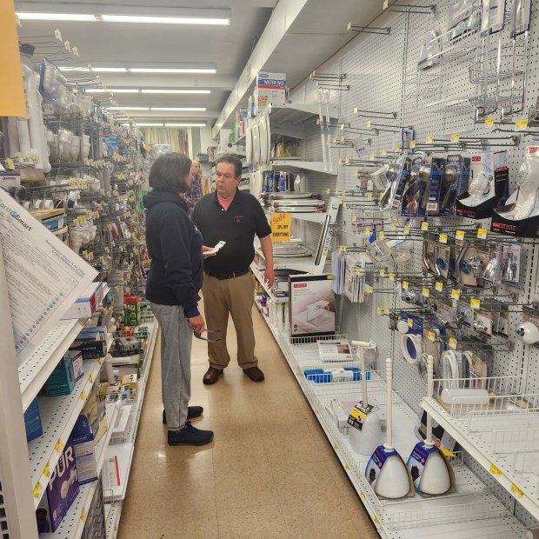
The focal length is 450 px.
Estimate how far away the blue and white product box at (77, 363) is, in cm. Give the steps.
Opposite edges: (70, 349), (76, 382)
Actual size: about 12.8 cm
Apparent size = sqrt((76 - 70)^2 + (382 - 349)^2) = 34 px
Depth = focal length * actual size / apparent size = 450 * 12.8 / 34 = 169.4 cm
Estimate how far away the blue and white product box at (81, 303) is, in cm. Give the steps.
Opposite edges: (100, 282), (71, 319)
Actual size: about 16.1 cm
Apparent size = sqrt((100 - 71)^2 + (319 - 282)^2) = 47 px
Depth = focal length * actual size / apparent size = 450 * 16.1 / 47 = 154.1 cm
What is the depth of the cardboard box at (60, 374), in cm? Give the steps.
Opposite edges: (69, 354), (43, 395)
Actual size: about 17.3 cm
Apparent size = sqrt((69 - 43)^2 + (395 - 354)^2) = 49 px
Depth = focal length * actual size / apparent size = 450 * 17.3 / 49 = 158.9 cm
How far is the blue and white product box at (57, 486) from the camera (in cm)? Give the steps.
Opposite edges: (74, 448), (38, 532)
Actual size: about 30.5 cm
Apparent size = sqrt((74 - 38)^2 + (532 - 448)^2) = 91 px
Depth = focal length * actual size / apparent size = 450 * 30.5 / 91 = 150.8 cm
